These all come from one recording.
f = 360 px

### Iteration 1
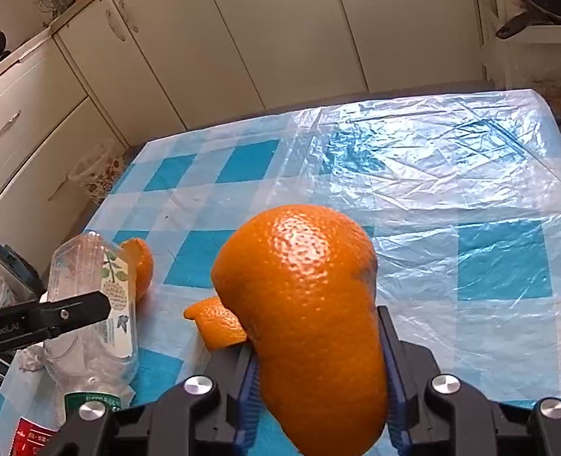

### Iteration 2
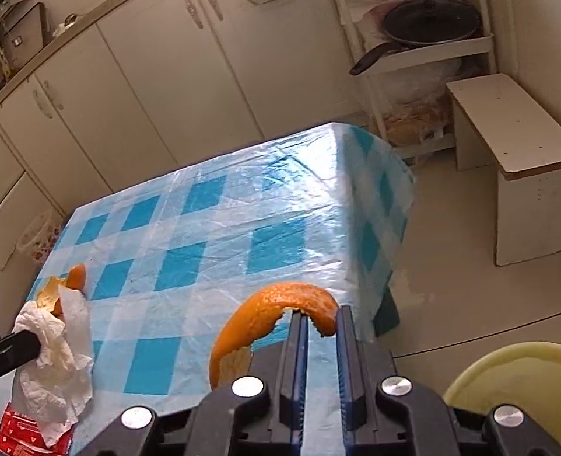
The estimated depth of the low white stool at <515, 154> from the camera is 51.0 centimeters.
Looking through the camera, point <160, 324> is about 31.8 centimeters away.
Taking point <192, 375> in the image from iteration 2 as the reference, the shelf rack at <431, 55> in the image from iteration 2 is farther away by 48.6 centimeters.
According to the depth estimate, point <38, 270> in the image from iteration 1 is 115.1 centimeters from the camera.
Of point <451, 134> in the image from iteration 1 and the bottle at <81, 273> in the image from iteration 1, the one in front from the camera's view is the bottle at <81, 273> in the image from iteration 1.
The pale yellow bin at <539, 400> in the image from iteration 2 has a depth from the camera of 32.2 centimeters.
